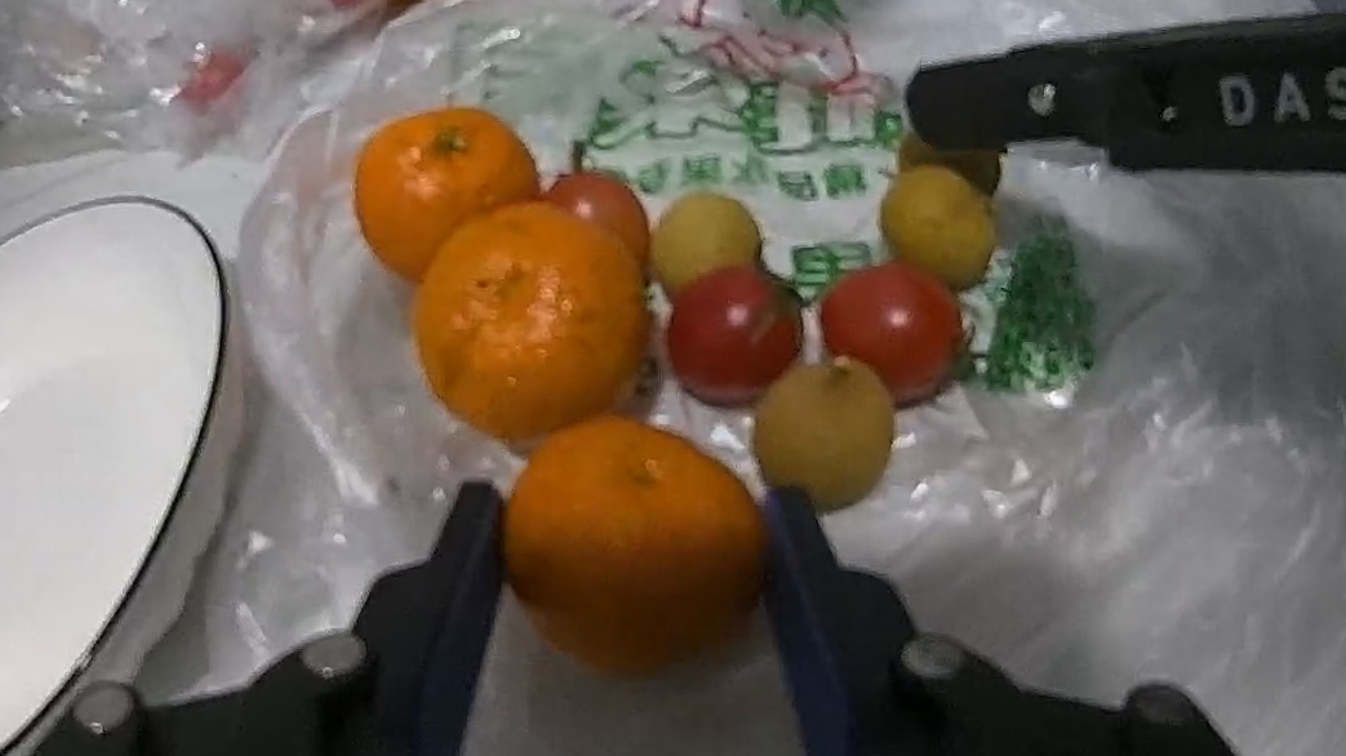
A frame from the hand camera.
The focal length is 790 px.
Question: Is the large orange at (629, 534) small enough across to fit a 0.99 in opening?
Answer: No

